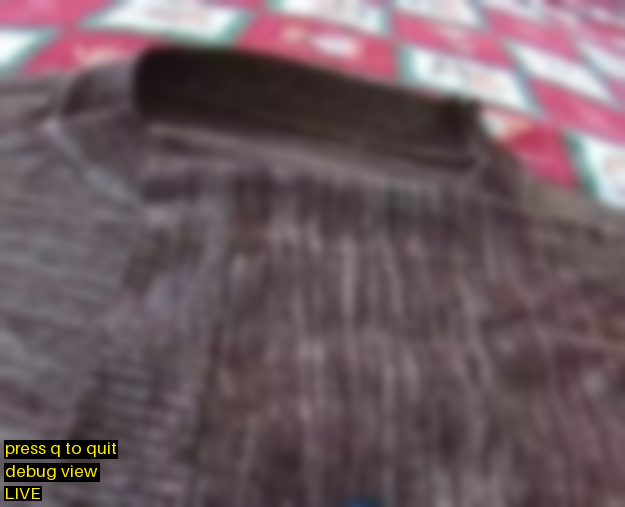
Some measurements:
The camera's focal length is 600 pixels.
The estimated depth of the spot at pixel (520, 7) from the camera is 59.6 cm.
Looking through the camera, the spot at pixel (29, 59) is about 27.2 cm away.
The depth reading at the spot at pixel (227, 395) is 13.1 cm.
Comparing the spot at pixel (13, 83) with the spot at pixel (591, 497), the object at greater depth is the spot at pixel (13, 83).
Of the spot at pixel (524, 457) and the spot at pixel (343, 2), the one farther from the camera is the spot at pixel (343, 2).
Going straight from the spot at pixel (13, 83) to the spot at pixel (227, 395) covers 17.7 cm.
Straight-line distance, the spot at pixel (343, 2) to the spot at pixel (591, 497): 41.6 cm.
